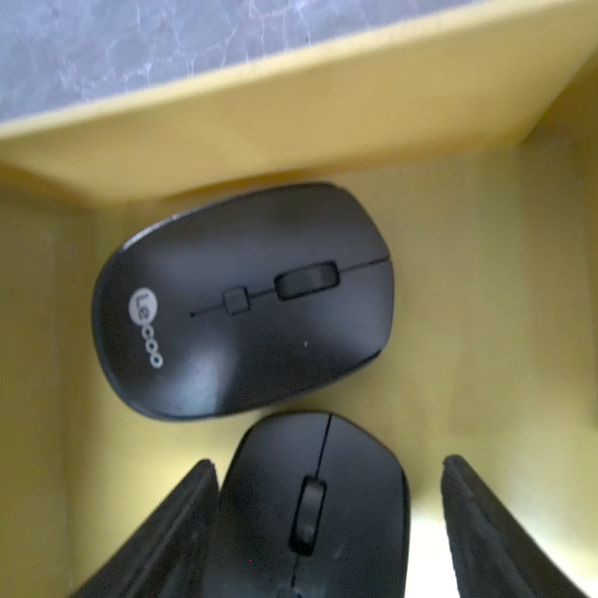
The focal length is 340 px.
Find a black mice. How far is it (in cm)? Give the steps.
Position in the image: (244, 297)
Opposite edges: (96, 351), (389, 255)
Size in pixels = sqrt((389 - 96)^2 + (351 - 255)^2) = 308 px
Actual size: about 9.2 cm
Depth = focal length * actual size / size in pixels = 340 * 9.2 / 308 = 10.2 cm
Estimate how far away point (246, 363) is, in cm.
9.6
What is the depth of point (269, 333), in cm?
9.6
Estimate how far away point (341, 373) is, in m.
0.096
